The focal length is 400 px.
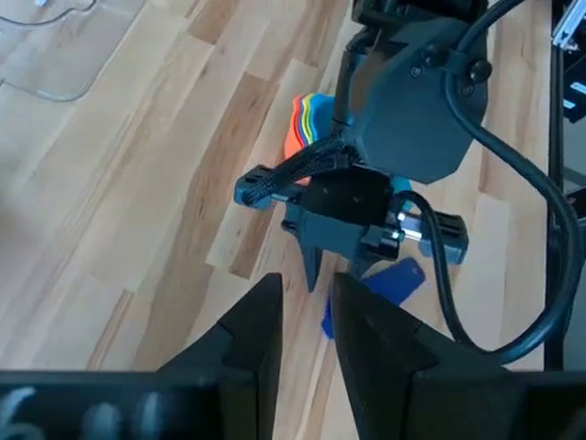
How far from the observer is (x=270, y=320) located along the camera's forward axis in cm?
7.5

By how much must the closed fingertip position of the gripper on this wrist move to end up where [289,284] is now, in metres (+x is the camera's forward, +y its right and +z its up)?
(0.269, -0.008, -0.041)

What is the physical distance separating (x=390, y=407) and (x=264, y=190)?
252mm

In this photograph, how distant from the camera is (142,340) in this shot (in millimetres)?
326

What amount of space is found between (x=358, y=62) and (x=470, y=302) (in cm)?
28.7

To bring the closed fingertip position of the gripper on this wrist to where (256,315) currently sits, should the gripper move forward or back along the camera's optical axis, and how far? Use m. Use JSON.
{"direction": "back", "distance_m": 0.032}

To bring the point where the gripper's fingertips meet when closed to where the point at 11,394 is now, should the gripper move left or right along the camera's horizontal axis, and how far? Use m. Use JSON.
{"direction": "left", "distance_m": 0.030}

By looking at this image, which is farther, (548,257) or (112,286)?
(548,257)

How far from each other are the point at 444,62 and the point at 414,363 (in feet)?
0.559

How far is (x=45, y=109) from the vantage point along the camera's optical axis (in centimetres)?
38.0

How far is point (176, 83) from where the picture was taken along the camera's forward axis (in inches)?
16.92

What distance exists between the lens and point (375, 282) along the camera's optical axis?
0.388 m

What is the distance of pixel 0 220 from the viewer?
13.04 inches

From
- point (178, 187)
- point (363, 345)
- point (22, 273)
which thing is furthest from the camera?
point (178, 187)

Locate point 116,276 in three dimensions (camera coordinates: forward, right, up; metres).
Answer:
(0.339, -0.155, -0.050)

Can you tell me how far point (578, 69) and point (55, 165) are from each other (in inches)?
34.48

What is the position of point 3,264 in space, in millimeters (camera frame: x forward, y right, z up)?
(319, -244, -37)

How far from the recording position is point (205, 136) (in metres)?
0.415

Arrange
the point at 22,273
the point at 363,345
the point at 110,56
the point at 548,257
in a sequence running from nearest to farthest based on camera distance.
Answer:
the point at 363,345 → the point at 22,273 → the point at 110,56 → the point at 548,257

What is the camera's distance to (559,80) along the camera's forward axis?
604mm

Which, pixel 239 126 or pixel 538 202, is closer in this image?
pixel 239 126

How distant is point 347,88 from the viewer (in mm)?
270

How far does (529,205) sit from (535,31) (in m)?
0.328

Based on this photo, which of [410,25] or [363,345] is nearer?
[363,345]

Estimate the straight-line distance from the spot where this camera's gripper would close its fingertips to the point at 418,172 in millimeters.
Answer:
126

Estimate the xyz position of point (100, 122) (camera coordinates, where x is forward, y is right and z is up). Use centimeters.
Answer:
(39.0, -19.4, 9.8)

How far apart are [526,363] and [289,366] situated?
9.82 inches
